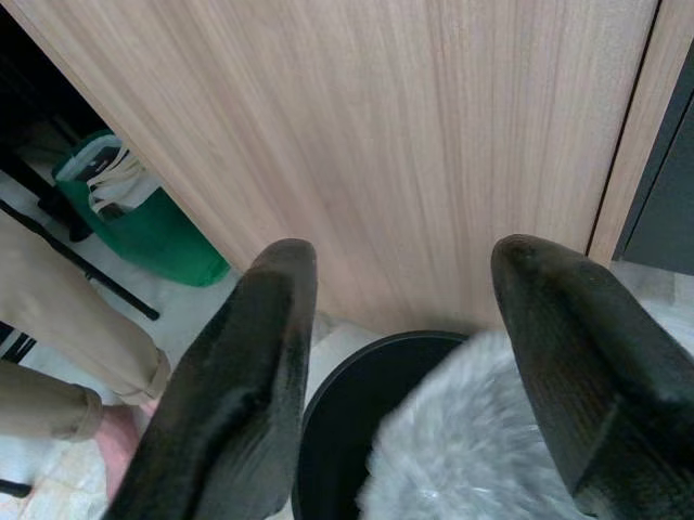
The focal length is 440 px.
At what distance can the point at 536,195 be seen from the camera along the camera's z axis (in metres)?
0.322

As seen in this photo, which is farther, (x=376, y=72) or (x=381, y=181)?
(x=381, y=181)

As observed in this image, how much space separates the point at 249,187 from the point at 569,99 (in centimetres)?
36.9

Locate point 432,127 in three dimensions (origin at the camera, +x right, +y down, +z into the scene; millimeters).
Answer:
(63, -91, 314)

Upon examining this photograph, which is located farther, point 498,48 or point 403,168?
point 403,168

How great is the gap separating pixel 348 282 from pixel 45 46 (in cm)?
44.3

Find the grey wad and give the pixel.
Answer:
(488, 456)

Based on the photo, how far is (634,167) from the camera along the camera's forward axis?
0.263 metres

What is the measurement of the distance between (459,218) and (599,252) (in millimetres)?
112

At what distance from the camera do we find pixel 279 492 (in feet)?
0.235

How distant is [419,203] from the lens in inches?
15.57

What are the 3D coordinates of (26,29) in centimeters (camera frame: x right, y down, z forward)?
(-32.5, -23.1, 45.8)

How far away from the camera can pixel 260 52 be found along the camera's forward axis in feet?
1.080

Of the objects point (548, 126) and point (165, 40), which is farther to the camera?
point (165, 40)

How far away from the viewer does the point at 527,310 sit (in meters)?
0.080

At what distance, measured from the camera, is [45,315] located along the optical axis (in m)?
0.580

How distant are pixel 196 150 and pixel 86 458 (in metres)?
0.742

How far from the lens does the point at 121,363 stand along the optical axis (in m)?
0.698
